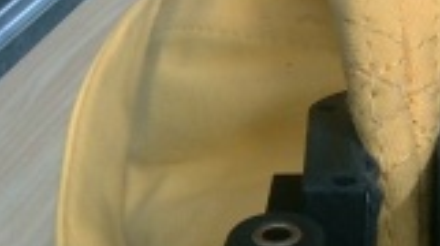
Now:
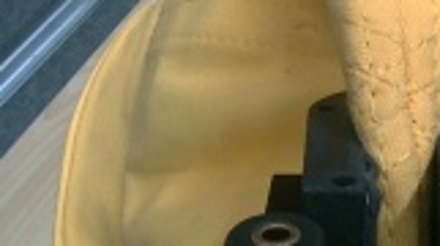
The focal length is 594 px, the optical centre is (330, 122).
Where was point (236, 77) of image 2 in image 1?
moved
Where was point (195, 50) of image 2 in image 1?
moved
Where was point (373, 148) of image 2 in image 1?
moved
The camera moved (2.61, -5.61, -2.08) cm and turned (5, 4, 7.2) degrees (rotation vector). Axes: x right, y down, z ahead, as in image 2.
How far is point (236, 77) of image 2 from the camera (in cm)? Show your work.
Same point in image 1: it moved, so can't triangulate
Estimated depth ≈ 15.0 cm
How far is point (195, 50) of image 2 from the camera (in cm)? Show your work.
Same point in image 1: it moved, so can't triangulate
Estimated depth ≈ 15.3 cm
